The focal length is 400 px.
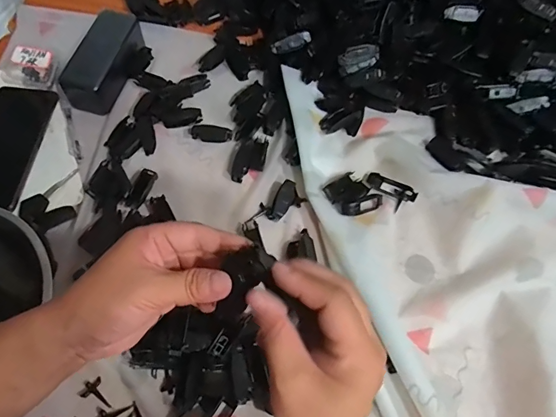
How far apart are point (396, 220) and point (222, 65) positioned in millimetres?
299

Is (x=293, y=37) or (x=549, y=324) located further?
(x=293, y=37)

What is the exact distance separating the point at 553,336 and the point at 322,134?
0.31 m

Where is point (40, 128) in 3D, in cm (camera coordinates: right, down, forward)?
(-28.8, -9.8, 45.8)

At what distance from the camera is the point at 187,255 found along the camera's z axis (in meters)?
0.27

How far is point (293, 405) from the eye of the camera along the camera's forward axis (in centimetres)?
21.4

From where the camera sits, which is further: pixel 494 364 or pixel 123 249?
pixel 494 364

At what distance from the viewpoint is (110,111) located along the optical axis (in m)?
0.49

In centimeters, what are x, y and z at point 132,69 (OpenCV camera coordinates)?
(-19.2, -18.3, 50.8)

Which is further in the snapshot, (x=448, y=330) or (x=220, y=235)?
(x=448, y=330)

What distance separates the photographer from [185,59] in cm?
52.9

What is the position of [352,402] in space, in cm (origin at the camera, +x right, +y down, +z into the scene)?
(3.9, 10.3, 21.5)

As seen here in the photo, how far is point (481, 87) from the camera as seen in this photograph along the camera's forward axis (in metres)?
0.50

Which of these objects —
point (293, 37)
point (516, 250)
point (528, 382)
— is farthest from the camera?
point (293, 37)

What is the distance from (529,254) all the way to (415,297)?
0.402 ft

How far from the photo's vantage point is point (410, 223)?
1.515ft

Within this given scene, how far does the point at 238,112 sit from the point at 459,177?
0.864ft

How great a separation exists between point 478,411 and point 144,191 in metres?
0.40

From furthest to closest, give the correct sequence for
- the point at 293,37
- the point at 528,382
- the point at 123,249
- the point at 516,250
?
the point at 293,37 > the point at 516,250 > the point at 528,382 > the point at 123,249

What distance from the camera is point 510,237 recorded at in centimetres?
44.3

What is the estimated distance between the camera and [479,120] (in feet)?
1.66

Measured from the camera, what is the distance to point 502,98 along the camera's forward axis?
0.50 meters

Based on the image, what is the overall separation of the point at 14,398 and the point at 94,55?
0.39m
